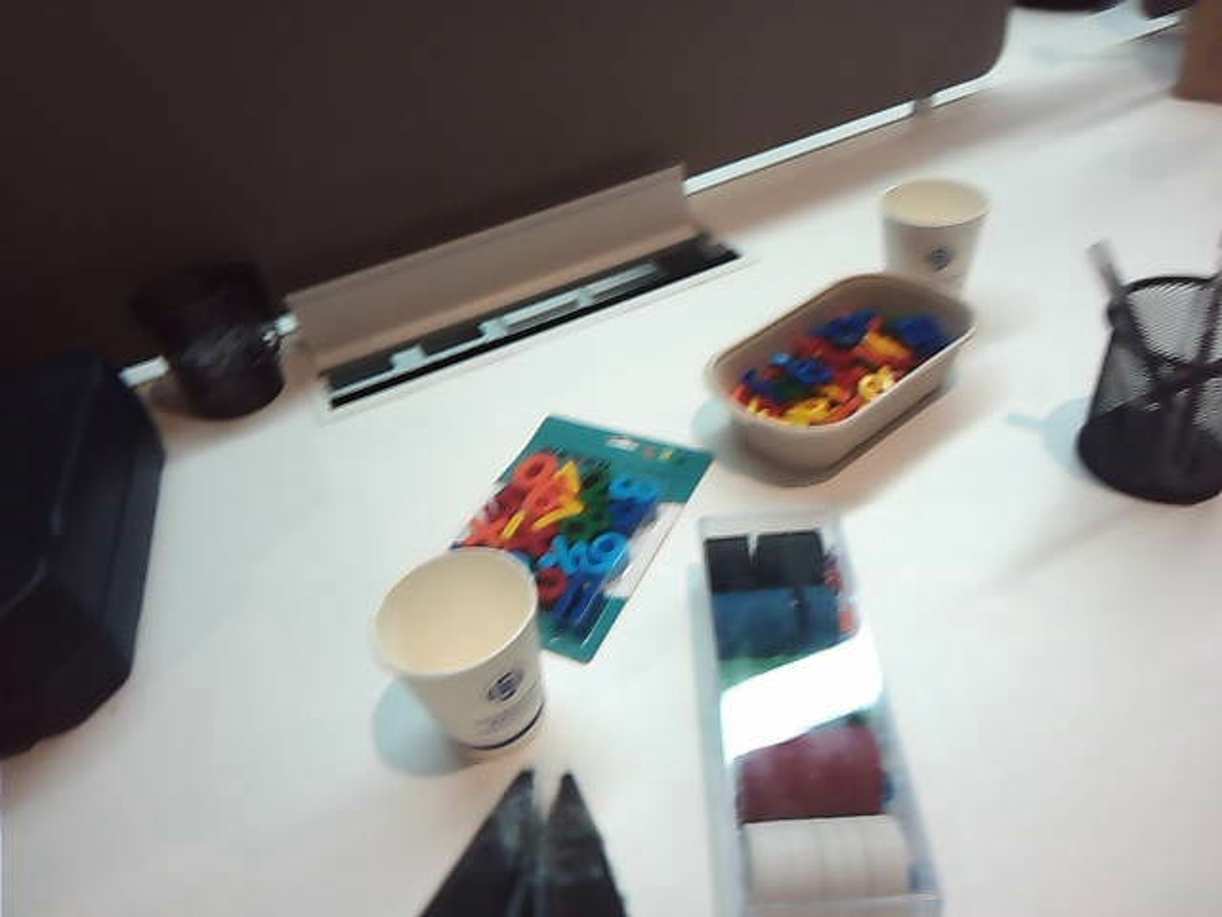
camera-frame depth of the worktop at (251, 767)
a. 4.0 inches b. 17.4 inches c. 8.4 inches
b
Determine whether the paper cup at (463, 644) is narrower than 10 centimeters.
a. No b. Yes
b
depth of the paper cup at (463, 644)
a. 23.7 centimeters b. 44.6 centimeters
b
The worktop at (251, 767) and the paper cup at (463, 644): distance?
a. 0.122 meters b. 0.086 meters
a
